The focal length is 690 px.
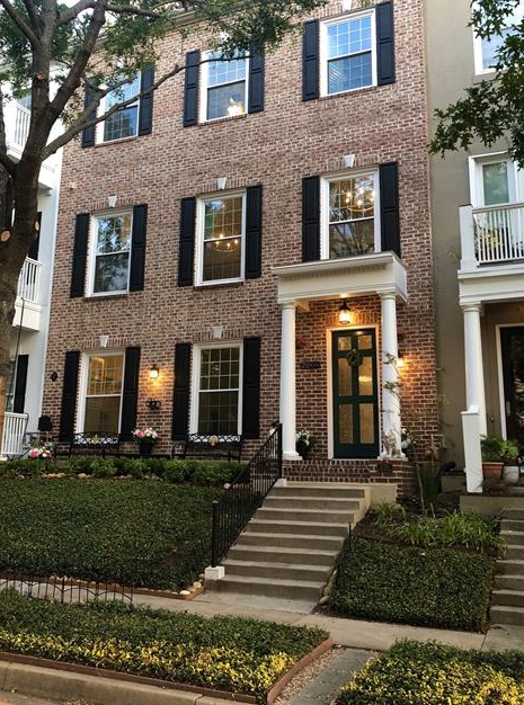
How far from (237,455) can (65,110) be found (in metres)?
7.26

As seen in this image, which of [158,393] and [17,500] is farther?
[158,393]

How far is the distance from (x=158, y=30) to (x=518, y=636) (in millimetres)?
9778

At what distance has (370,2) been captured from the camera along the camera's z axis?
13.3 m

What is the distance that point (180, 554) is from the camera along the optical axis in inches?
358

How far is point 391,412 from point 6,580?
6032mm

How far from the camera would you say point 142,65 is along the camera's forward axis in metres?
11.1

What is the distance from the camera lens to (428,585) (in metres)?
7.61

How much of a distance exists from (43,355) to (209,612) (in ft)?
30.3

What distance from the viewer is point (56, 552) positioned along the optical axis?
9198 millimetres

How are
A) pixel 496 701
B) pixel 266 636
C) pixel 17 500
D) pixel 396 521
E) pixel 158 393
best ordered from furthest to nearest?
pixel 158 393, pixel 17 500, pixel 396 521, pixel 266 636, pixel 496 701

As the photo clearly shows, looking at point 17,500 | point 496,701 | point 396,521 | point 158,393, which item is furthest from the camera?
point 158,393

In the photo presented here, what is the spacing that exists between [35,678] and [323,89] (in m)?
11.8

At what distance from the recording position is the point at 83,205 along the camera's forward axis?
1560 centimetres

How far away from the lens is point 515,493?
9670mm

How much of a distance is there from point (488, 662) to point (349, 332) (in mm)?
7922

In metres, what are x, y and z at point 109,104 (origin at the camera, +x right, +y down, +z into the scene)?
(-3.61, -5.89, 16.11)

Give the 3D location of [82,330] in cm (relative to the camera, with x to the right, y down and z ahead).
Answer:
(-389, -48, 1493)

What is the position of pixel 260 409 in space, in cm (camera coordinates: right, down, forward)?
(-2, 106, 1295)

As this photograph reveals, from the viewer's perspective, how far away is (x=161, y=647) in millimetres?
5360

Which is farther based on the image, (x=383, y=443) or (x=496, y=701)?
(x=383, y=443)

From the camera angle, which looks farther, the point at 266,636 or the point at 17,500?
the point at 17,500

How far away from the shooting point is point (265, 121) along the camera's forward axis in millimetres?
14073
